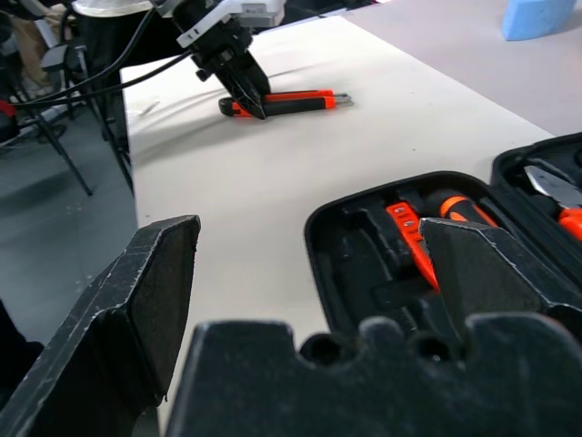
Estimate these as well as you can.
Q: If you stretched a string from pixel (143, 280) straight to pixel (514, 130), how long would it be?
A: 36 cm
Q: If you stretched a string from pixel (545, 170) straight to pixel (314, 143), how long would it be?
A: 19 cm
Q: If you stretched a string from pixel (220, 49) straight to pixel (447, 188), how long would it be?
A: 25 cm
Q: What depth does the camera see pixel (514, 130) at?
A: 32 cm
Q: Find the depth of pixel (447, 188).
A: 26 cm
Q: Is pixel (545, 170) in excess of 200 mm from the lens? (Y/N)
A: Y
